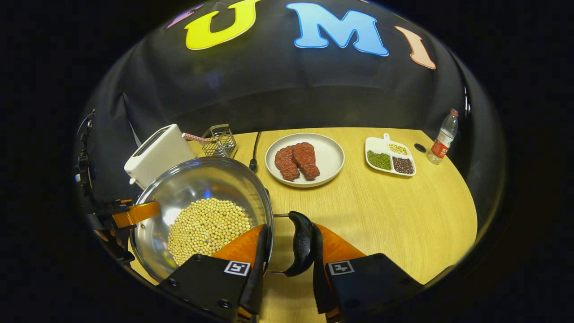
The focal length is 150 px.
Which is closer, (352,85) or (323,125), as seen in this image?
(352,85)

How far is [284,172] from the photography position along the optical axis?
334 millimetres

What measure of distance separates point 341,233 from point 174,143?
1.605 feet

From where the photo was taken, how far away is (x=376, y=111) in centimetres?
45.7

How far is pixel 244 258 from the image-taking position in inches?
2.95

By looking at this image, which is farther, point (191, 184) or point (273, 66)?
point (273, 66)

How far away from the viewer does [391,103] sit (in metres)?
0.42

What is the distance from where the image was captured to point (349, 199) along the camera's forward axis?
0.930ft

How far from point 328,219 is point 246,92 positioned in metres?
0.51

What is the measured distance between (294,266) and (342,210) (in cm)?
20.7

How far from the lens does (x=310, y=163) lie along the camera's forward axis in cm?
34.6

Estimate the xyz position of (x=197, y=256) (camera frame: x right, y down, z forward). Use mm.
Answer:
(-57, 65, 59)

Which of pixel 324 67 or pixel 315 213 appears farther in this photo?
pixel 324 67

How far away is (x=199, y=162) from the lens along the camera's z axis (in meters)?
0.21

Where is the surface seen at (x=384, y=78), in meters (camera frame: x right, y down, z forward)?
(0.356, -0.365, 0.351)

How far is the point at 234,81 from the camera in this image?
1.319 feet

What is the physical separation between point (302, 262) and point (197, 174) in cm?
22.5
